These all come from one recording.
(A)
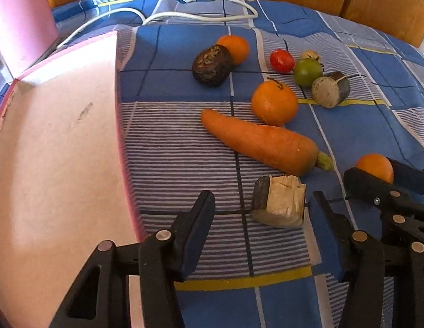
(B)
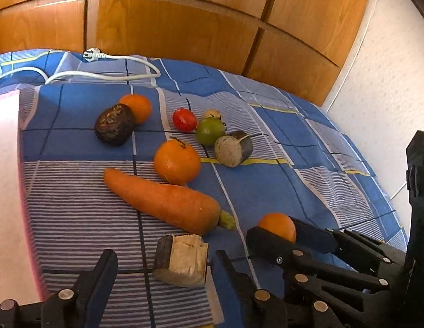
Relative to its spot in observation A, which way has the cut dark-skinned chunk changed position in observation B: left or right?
left
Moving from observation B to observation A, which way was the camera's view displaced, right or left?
left
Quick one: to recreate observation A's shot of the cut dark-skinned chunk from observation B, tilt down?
yes
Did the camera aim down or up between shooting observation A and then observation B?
up
